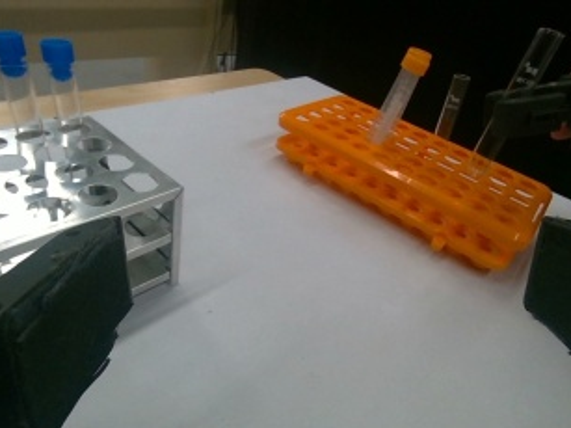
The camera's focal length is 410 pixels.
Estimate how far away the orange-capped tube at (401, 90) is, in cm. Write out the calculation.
Actual size ≈ 8.4 cm
Endpoints: (376, 141), (422, 50)
Size in the image = √((422 − 376)² + (141 − 50)²) = 102 px
Depth = focal length × actual size / size in the image = 410 × 8.4 / 102 = 33.8 cm
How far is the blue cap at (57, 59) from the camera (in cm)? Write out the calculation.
Actual size ≈ 2.2 cm
Endpoints: (57, 38), (57, 79)
Size in the image = 79 − 38 = 41 px
Depth = focal length × actual size / size in the image = 410 × 2.2 / 41 = 22.0 cm
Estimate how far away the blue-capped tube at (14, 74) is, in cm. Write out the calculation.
Actual size ≈ 5.7 cm
Endpoints: (2, 30), (33, 139)
Size in the image = √((33 − 2)² + (139 − 30)²) = 113 px
Depth = focal length × actual size / size in the image = 410 × 5.7 / 113 = 20.7 cm
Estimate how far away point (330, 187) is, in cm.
39.5
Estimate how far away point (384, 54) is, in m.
1.216
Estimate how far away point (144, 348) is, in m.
0.221
